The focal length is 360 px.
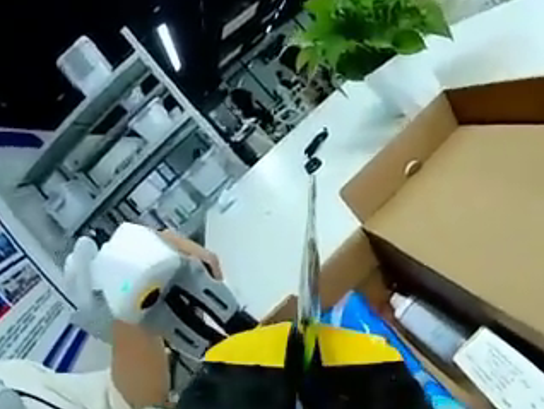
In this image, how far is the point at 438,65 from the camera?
2.770ft

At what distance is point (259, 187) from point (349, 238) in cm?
103.1

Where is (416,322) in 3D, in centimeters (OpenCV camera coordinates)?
(11.4, 9.7, 26.2)

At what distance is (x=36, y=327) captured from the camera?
5.173 feet

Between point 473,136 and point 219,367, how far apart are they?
30.5 cm

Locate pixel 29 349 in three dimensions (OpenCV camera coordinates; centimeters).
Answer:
(-120.5, 76.5, 139.7)

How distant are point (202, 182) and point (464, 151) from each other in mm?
2315

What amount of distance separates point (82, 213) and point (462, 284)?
2656 millimetres

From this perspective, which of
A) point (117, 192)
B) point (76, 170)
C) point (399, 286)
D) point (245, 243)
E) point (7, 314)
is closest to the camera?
point (399, 286)

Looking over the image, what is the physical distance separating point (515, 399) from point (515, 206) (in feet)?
0.392

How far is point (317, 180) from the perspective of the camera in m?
0.879

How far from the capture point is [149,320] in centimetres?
30.7

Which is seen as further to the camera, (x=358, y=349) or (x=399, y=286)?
(x=399, y=286)

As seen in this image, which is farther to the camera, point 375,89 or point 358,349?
point 375,89

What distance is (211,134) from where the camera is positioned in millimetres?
2327

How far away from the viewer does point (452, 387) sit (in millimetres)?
214

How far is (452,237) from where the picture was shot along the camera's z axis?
0.219 m

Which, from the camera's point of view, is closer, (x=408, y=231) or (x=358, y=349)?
(x=358, y=349)

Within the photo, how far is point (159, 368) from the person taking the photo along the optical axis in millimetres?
421

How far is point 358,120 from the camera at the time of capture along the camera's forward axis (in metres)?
1.041

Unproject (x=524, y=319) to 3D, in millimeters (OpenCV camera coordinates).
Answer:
(115, 57, 131)

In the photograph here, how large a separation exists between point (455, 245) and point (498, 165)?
7.9 cm

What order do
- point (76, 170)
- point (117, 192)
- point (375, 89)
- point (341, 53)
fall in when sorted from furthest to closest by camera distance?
1. point (76, 170)
2. point (117, 192)
3. point (375, 89)
4. point (341, 53)
